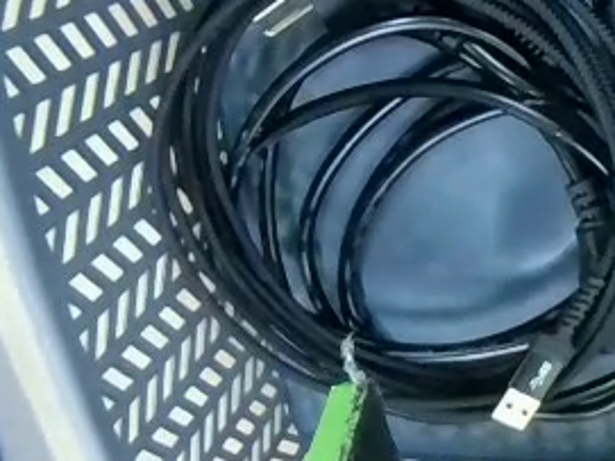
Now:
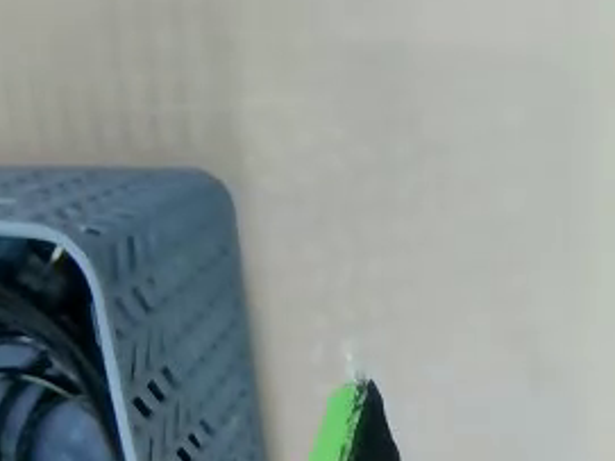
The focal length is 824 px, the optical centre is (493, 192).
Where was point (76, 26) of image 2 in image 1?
out of view
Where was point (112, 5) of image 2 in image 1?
out of view
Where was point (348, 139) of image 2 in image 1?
out of view
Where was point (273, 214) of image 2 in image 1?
out of view
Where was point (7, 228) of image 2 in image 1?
out of view
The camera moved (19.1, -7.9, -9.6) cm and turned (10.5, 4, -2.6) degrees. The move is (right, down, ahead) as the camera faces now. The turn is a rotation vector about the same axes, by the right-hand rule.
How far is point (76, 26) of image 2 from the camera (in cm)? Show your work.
Same point in image 1: out of view, so can't triangulate
Estimated depth ≈ 34.7 cm
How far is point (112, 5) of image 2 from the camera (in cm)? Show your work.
Same point in image 1: out of view, so can't triangulate
Estimated depth ≈ 34.3 cm
